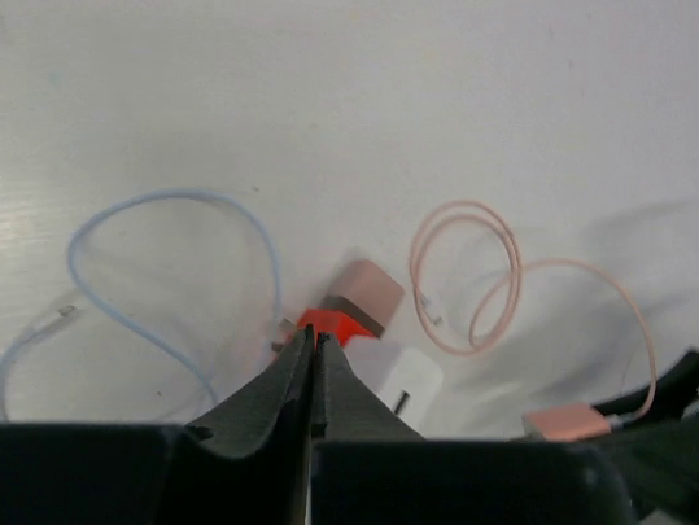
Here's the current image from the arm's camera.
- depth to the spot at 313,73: 360mm
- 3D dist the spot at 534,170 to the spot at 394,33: 177mm
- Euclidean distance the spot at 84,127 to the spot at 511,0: 373mm
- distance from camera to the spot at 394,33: 395mm
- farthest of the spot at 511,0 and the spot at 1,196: the spot at 511,0
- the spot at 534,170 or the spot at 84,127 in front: the spot at 84,127
